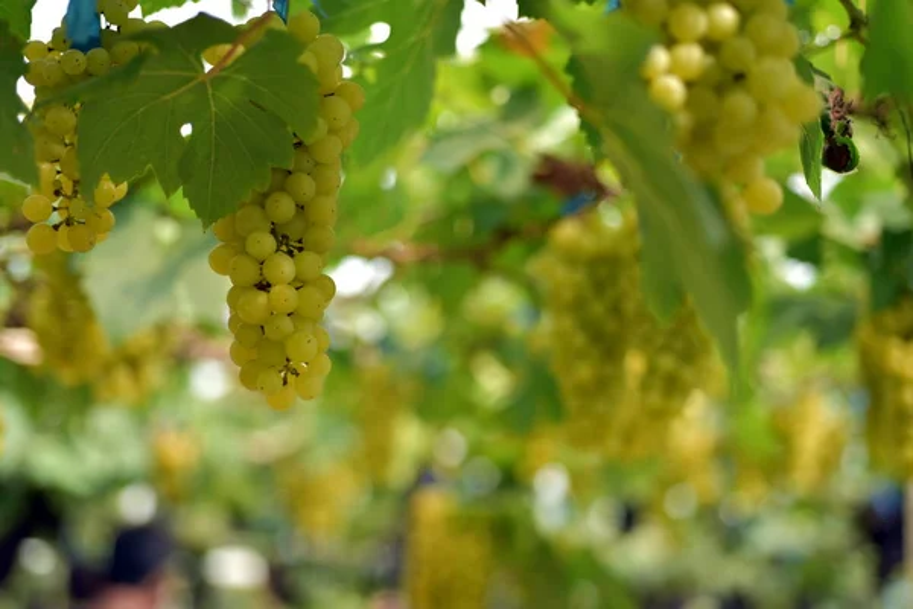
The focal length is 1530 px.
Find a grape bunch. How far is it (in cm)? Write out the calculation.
Position in the image: (291, 241)
Opposite edges: (267, 399), (318, 22)
Span in the image = √((318 - 267)² + (399 - 22)²) = 380 px
Real span ≈ 18.7 cm
Depth = focal length × real span / span in the image = 1530 × 18.7 / 380 = 75.3 cm
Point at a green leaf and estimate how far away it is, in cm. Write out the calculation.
Position in the image: (210, 110)
Opposite edges: (79, 143), (314, 92)
Span in the image = √((314 - 79)² + (143 - 92)²) = 240 px
Real span ≈ 12.0 cm
Depth = focal length × real span / span in the image = 1530 × 12.0 / 240 = 76.5 cm
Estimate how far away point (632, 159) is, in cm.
67.1
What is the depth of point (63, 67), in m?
0.743
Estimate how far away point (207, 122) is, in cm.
78.6
